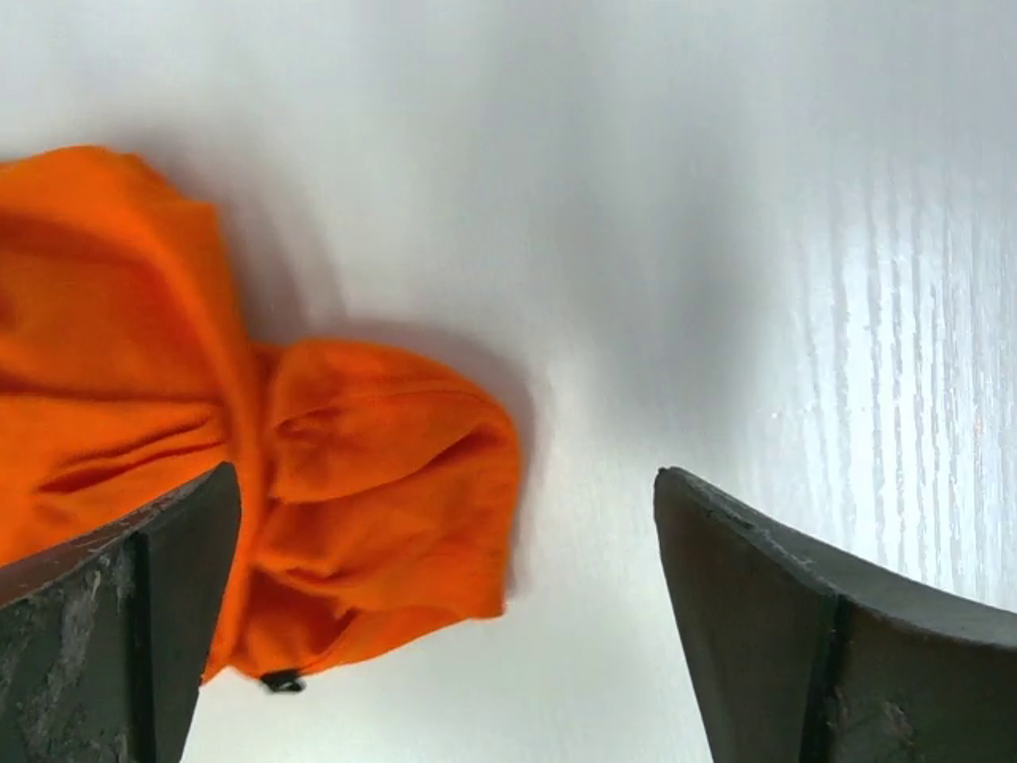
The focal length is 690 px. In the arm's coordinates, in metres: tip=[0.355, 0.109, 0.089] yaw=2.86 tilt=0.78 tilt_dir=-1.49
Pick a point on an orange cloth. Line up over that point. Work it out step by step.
Orange cloth: pixel (30, 372)
Going straight down, the gripper lands at: (514, 427)
Gap right in the image ≈ -0.144 m
Gap up in the image ≈ 0.015 m
Image right, in the arm's axes = (cos(yaw), sin(yaw)) = (cos(2.86), sin(2.86)) = (-0.961, 0.278)
Image up, in the arm's axes = (-sin(yaw), cos(yaw)) = (-0.278, -0.961)
Move = gap right × image right + gap up × image up = -0.144 × (-0.961, 0.278) + 0.015 × (-0.278, -0.961) = (0.134, -0.054) m
New position = tip + move = (0.355, 0.109) + (0.134, -0.054) = (0.489, 0.055) m
Distance to move = √(0.134² + (-0.054)²) = 0.144 m
Lined up to begin with (within 0.02 m)? 0.144 ≥ 0.02, so no
